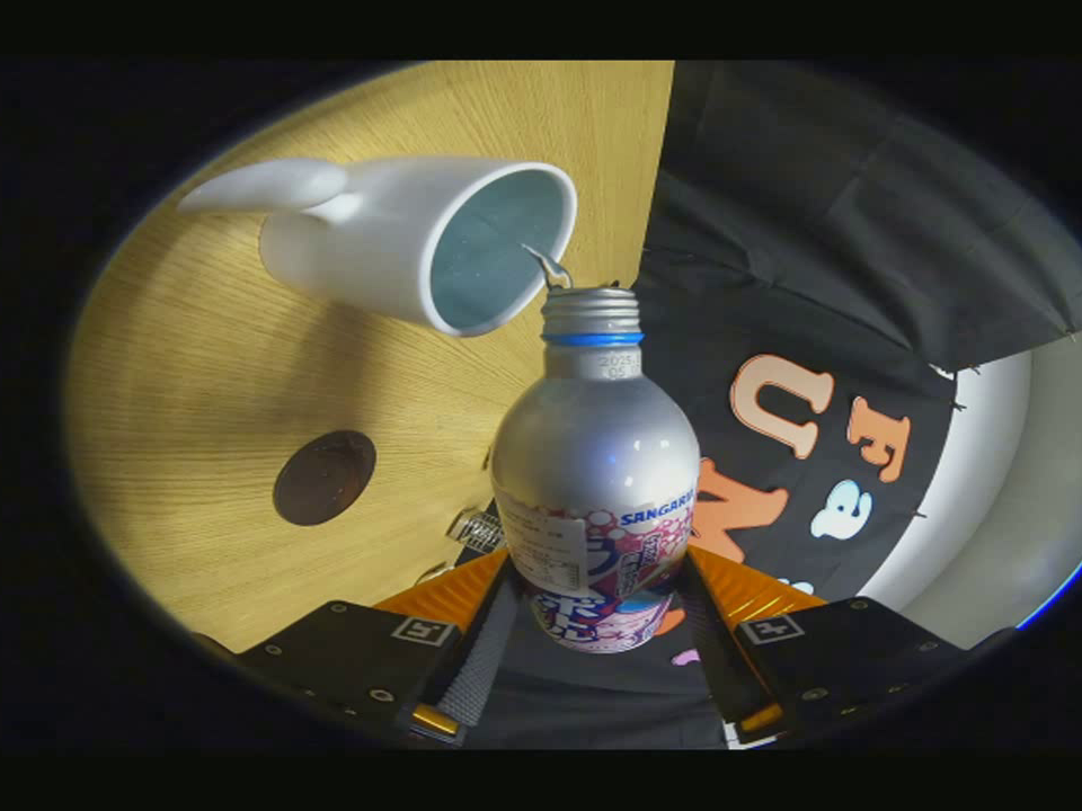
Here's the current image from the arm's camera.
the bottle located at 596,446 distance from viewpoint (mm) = 93
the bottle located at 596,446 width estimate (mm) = 62
